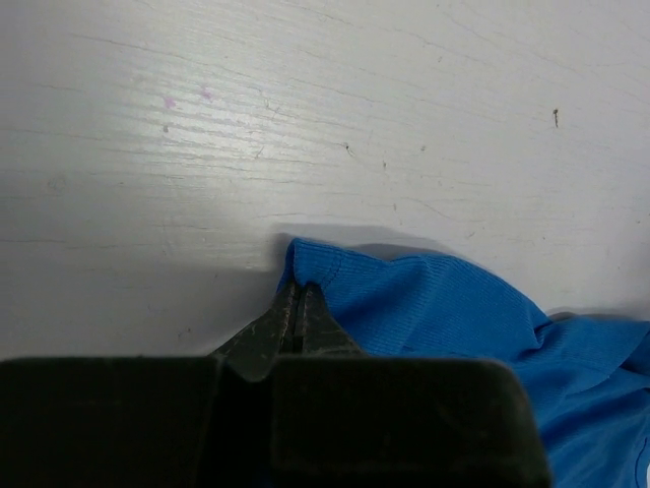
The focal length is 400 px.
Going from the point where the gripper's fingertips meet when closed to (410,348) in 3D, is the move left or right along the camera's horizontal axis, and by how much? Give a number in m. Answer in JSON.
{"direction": "right", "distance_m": 0.048}

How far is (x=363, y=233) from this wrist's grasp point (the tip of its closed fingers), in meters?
0.034

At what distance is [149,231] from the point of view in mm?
120

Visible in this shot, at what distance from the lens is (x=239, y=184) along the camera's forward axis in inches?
5.12

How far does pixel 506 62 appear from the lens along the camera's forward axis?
173mm

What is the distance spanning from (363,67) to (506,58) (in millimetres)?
76

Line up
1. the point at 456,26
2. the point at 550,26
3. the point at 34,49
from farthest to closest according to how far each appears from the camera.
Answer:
the point at 550,26 → the point at 456,26 → the point at 34,49

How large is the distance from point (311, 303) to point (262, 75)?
72 mm

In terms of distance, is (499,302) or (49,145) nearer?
(49,145)

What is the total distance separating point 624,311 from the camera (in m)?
0.306

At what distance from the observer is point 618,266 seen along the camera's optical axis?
27.9 cm

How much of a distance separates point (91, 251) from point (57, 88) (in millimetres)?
44

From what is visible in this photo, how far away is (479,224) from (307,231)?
9.5 cm

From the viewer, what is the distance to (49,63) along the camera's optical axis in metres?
0.098

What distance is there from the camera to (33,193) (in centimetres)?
10.4

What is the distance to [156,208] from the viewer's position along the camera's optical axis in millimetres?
120

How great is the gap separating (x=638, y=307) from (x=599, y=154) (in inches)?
6.51

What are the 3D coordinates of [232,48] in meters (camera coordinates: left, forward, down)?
(0.025, 0.117, -0.059)

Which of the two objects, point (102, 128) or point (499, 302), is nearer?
point (102, 128)

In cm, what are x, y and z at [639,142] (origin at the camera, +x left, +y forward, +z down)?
(-20.1, 24.7, -6.6)

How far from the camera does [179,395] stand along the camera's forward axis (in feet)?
0.109

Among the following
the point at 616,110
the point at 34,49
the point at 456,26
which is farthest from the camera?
the point at 616,110

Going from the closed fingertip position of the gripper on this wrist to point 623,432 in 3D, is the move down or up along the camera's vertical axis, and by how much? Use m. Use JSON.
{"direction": "down", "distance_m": 0.136}

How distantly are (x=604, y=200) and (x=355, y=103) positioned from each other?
0.196m

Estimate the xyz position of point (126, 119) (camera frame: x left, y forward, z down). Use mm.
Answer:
(53, 109, -35)

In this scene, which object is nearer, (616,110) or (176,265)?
(176,265)

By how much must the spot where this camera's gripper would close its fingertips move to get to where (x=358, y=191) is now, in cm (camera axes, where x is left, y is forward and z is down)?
(-2.1, 0.4, -3.8)
